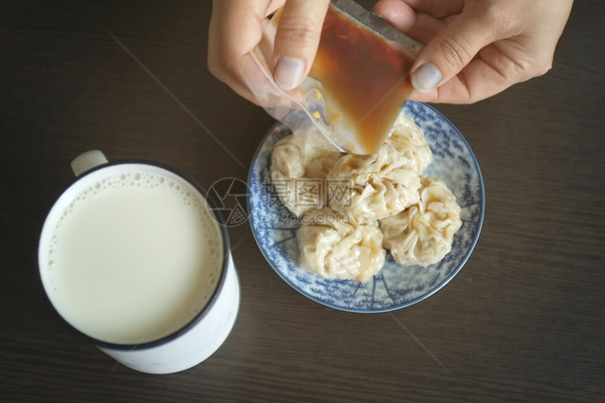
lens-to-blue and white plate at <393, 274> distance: 15.5in
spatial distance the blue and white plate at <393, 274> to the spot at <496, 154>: 4.3in
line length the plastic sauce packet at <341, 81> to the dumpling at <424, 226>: 3.9in
